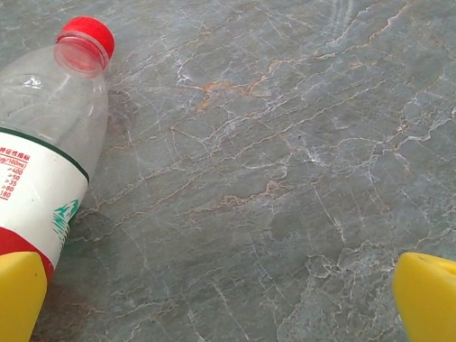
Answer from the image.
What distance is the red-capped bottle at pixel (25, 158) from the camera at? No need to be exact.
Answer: 133 mm.
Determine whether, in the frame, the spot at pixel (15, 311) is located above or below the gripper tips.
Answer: Below.
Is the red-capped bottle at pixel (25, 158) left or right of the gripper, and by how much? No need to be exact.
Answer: Left: 73 mm.
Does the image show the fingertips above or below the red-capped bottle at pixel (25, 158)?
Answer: Below.
